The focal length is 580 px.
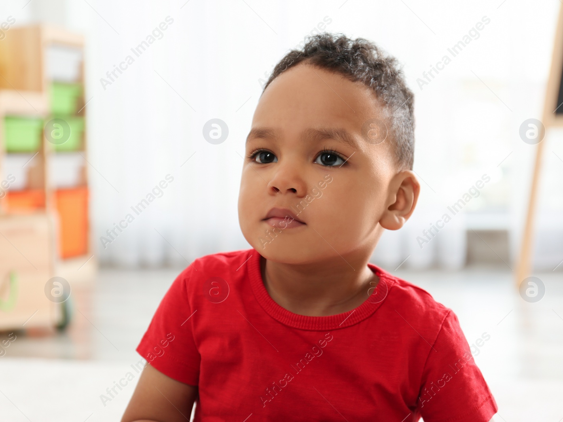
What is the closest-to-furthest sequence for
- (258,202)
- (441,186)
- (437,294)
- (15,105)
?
(258,202) → (15,105) → (437,294) → (441,186)

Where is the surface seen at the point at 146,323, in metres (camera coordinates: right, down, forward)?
(-0.45, 0.38, 1.96)

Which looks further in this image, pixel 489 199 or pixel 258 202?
pixel 489 199

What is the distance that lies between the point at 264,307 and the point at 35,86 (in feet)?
6.69

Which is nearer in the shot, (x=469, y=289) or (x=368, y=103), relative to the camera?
(x=368, y=103)

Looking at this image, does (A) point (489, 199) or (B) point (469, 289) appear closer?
(B) point (469, 289)

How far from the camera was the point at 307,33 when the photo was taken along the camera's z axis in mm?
2705

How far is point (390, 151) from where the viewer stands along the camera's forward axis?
760 mm

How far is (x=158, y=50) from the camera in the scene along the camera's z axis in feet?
9.64

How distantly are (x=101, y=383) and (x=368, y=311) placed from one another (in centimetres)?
82

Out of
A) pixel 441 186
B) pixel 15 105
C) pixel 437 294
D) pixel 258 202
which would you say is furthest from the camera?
pixel 441 186

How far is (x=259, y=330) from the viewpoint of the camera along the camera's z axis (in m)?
0.75

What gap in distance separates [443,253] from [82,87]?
189 centimetres

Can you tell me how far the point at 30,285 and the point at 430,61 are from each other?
74.2 inches

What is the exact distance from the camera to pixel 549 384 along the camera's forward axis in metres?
1.32

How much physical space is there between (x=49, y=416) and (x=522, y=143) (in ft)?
7.29

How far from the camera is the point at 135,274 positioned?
2.81 m

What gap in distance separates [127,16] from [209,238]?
119 centimetres

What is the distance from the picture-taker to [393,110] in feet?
2.54

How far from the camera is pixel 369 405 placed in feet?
2.31

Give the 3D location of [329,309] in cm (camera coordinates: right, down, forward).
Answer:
(6, 13, 77)

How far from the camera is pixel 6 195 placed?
7.71 ft

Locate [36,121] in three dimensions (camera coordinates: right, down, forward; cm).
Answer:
(-100, -37, 242)
